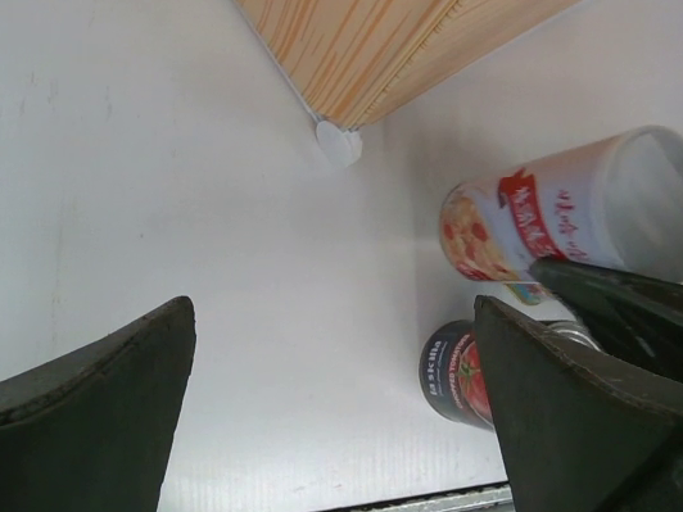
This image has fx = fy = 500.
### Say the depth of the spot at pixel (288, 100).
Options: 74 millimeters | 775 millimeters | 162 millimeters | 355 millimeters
355 millimeters

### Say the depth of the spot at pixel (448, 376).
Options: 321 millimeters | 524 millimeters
321 millimeters

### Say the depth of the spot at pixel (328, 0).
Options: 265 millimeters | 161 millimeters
265 millimeters

